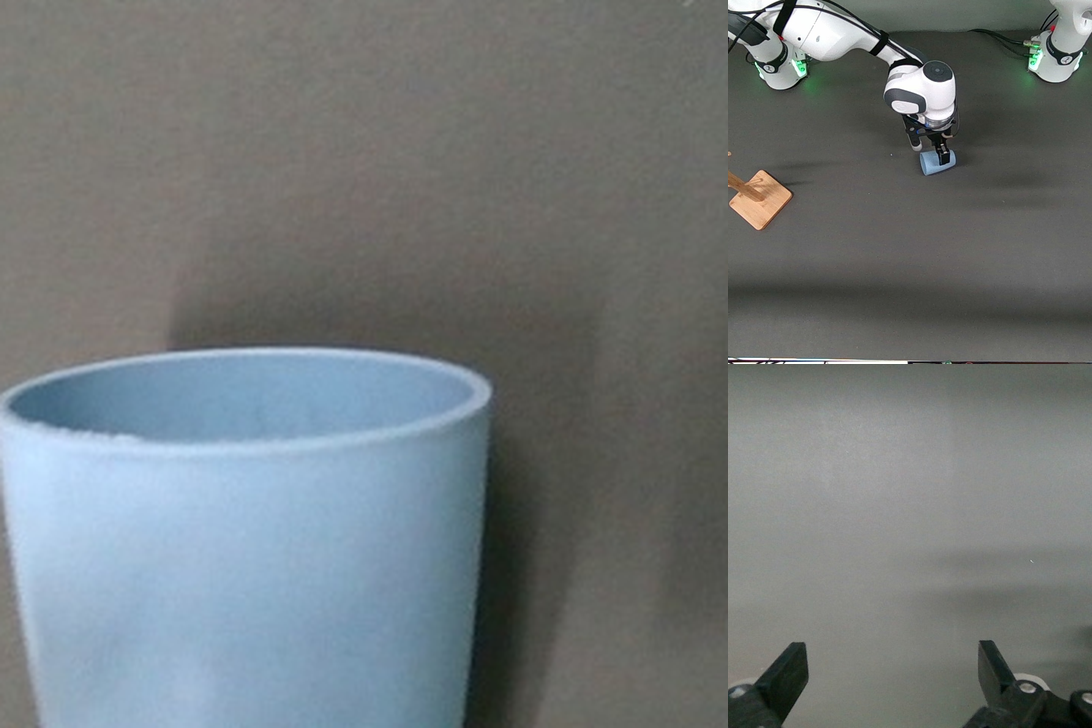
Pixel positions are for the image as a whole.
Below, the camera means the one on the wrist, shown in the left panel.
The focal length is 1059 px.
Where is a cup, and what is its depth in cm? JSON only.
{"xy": [252, 661], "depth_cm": 14.6}
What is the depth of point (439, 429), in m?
0.156
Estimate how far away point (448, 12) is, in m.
0.199
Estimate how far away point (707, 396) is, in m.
0.200
